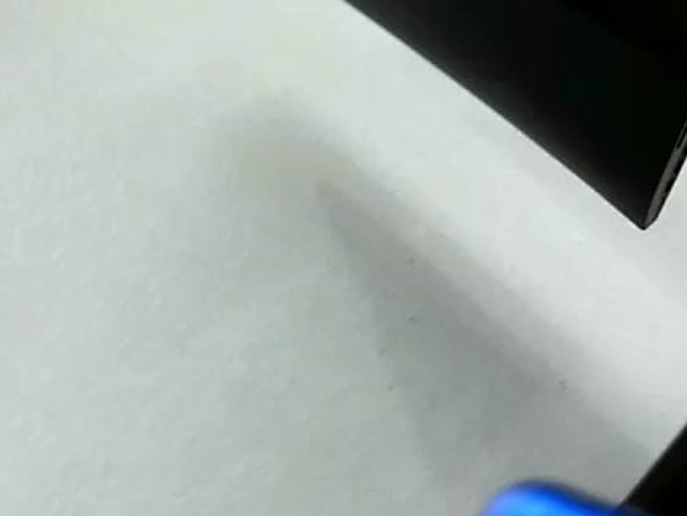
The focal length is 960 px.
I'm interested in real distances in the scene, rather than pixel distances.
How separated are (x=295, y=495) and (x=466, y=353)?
0.305 feet

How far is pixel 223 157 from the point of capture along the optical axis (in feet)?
1.359

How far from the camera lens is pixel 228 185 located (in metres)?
0.405

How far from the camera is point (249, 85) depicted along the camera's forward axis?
0.445m

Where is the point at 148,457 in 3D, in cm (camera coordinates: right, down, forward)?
(-6.9, 6.9, 32.3)

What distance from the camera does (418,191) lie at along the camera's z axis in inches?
16.57

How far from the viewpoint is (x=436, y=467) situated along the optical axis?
34.0 centimetres

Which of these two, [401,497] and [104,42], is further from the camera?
[104,42]

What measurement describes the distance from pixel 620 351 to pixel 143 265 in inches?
7.85

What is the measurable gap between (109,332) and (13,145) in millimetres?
110

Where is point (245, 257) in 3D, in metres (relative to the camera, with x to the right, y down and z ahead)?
(-0.039, 0.000, 0.383)

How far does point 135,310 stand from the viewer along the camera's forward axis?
359 mm

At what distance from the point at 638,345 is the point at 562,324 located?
36mm

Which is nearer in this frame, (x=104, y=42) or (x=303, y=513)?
(x=303, y=513)

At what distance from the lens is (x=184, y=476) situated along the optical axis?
322 mm

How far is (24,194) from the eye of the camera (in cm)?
38.4

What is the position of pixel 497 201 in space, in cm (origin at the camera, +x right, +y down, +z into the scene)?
(6.9, -2.6, 42.7)

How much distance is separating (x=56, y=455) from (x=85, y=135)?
15.6 centimetres

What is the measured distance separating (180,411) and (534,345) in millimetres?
144

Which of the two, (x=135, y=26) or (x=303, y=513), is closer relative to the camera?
(x=303, y=513)

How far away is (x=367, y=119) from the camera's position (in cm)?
44.4
